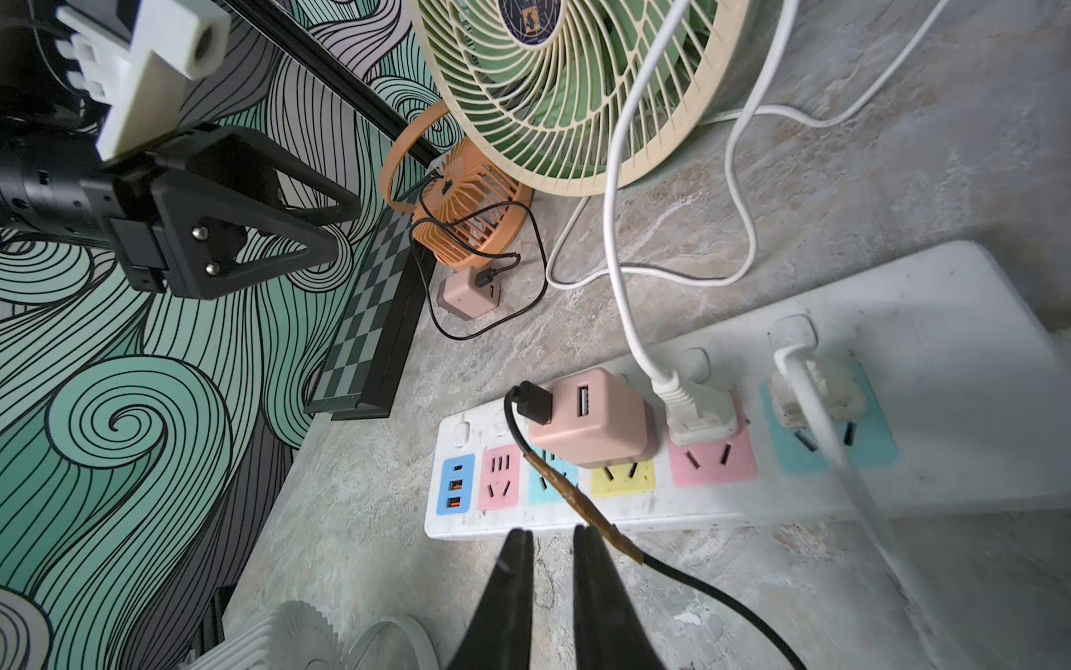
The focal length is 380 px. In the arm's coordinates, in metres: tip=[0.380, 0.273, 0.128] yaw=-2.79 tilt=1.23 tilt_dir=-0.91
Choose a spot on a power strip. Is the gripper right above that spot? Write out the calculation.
Power strip: pixel (927, 324)
Going straight down, the gripper lands at: (711, 583)
Gap right in the picture ≈ 0.104 m
Gap up in the picture ≈ 0.065 m
Picture right, in the arm's axes = (cos(yaw), sin(yaw)) = (cos(-2.79), sin(-2.79)) = (-0.939, -0.344)
Picture up, in the arm's axes = (-sin(yaw), cos(yaw)) = (0.344, -0.939)
Move = gap right × picture right + gap up × picture up = 0.104 × (-0.939, -0.344) + 0.065 × (0.344, -0.939) = (-0.075, -0.097) m
New position = tip + move = (0.380, 0.273) + (-0.075, -0.097) = (0.305, 0.176) m
Length of the move = √((-0.075)² + (-0.097)²) = 0.123 m
Lined up (within 0.02 m)? 0.123 ≥ 0.02, so no
